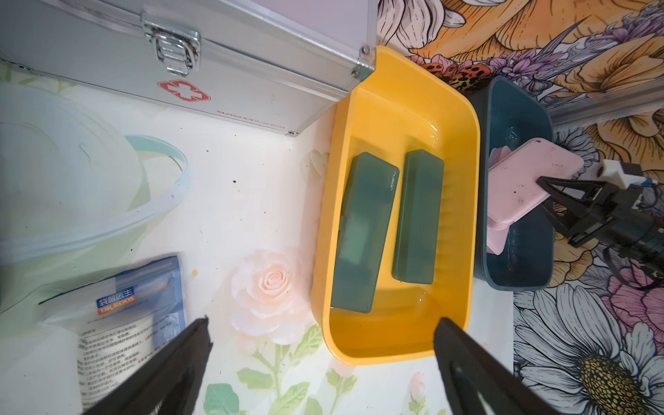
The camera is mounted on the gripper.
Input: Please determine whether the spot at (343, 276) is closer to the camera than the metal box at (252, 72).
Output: Nope.
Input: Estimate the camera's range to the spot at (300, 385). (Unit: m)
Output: The spot at (300, 385) sits about 0.29 m away.
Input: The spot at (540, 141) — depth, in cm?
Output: It's about 43 cm away.
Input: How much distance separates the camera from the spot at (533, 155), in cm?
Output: The depth is 43 cm.
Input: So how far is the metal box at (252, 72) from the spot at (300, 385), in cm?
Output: Roughly 33 cm.
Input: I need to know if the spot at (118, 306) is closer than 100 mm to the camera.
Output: Nope.
